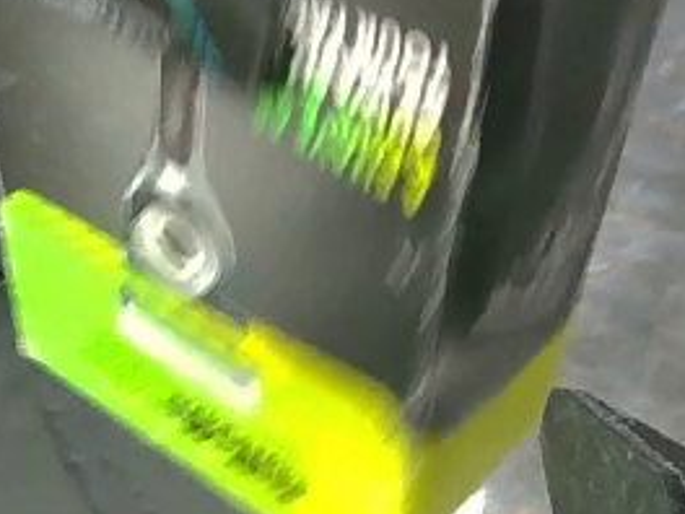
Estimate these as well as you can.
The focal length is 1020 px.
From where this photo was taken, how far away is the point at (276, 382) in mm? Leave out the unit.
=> 171
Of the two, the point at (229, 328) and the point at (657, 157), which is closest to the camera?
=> point at (229, 328)
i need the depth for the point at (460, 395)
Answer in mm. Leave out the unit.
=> 159
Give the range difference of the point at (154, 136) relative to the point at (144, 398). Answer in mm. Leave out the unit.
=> -40
